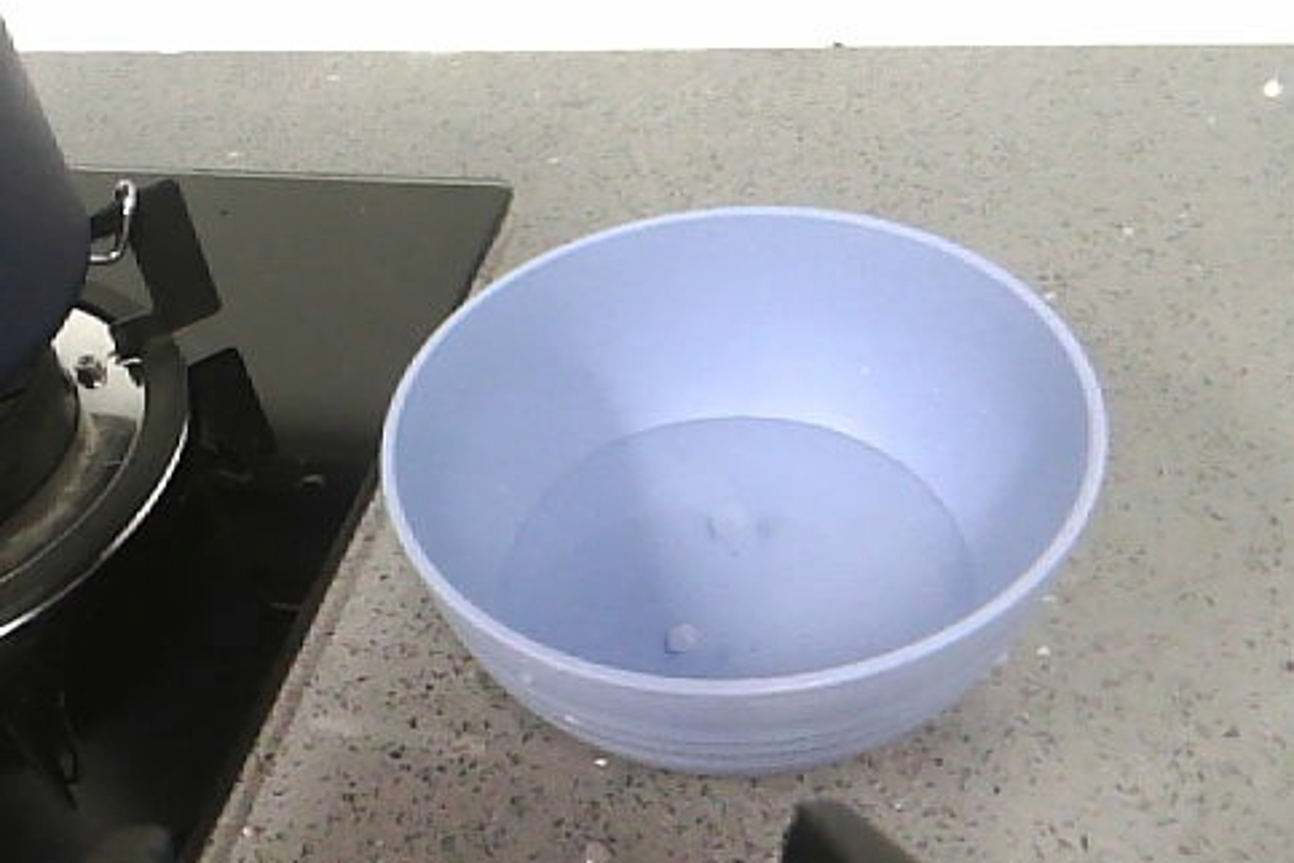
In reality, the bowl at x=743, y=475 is 14 cm wide.
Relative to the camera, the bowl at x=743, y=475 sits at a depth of 35 cm.
